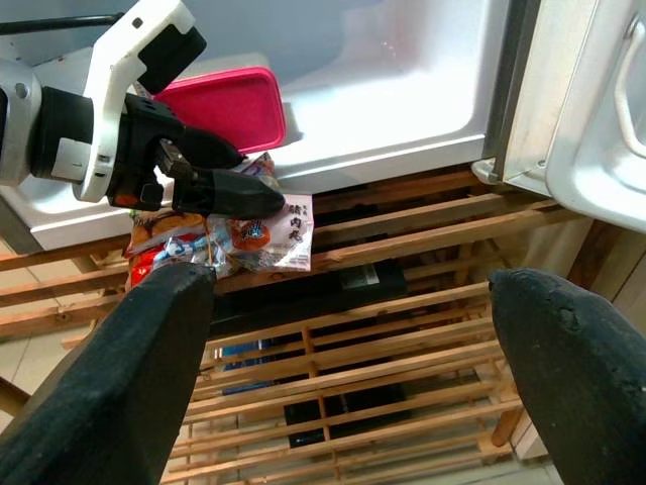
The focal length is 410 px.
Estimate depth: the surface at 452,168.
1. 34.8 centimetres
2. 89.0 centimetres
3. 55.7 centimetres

1.

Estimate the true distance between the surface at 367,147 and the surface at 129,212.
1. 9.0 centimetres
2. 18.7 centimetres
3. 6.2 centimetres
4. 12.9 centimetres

2.

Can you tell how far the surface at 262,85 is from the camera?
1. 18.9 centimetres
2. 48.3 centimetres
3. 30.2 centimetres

3.

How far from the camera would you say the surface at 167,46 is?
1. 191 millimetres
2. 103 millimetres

1.

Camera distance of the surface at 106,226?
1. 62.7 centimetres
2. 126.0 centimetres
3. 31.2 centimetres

3.

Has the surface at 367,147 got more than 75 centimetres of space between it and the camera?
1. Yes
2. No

2.

